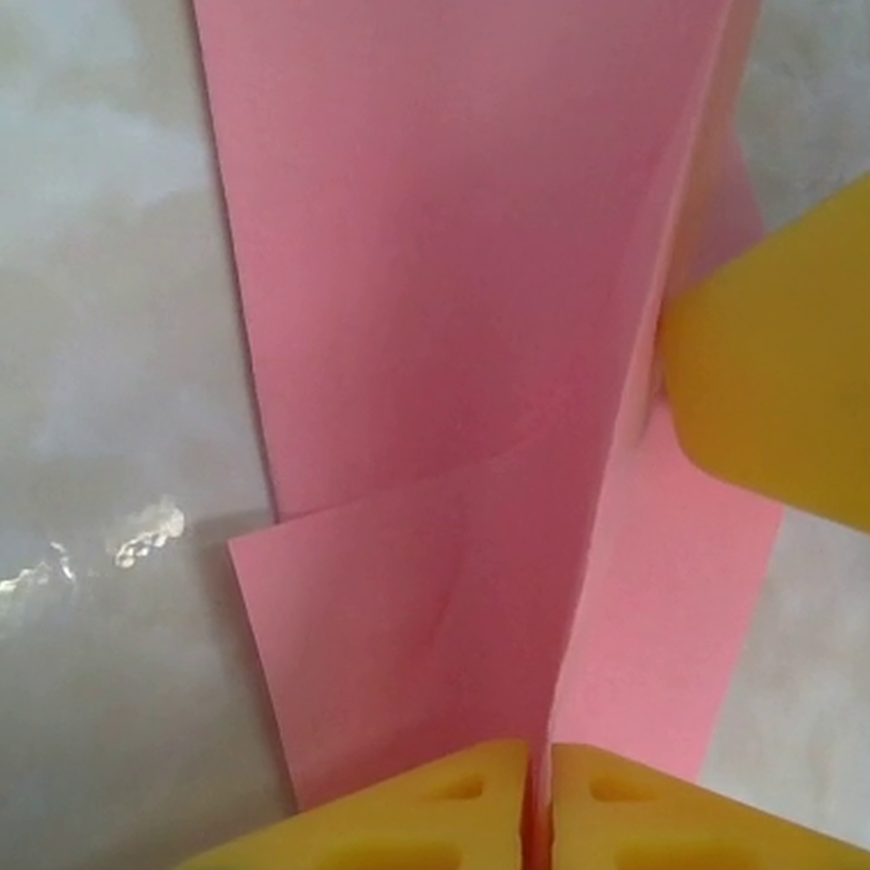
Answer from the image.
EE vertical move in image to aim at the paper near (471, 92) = up
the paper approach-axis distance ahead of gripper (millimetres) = 62
